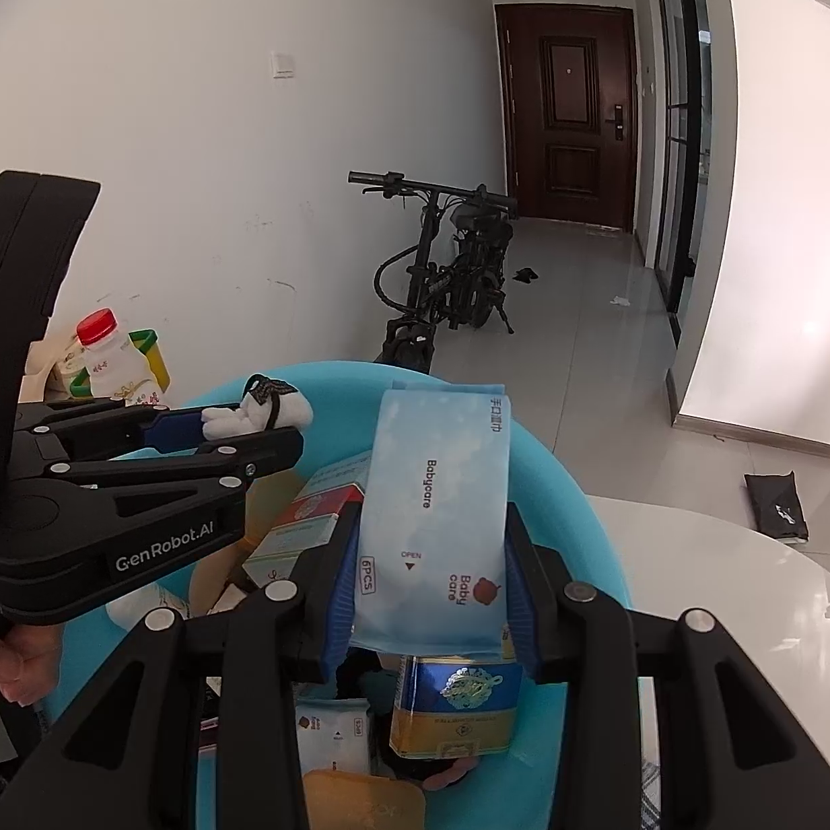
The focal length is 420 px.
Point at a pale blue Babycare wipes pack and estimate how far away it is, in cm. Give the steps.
Location: (432, 524)
Endpoints: (361, 519), (504, 522)
Span in the image = √((504 - 361)² + (522 - 519)²) = 143 px
Physical span ≈ 3.7 cm
Distance = focal length · physical span / span in the image = 420 · 3.7 / 143 = 10.9 cm
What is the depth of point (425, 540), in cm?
10.0
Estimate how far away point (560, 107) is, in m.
2.78
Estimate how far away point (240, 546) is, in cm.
21.3
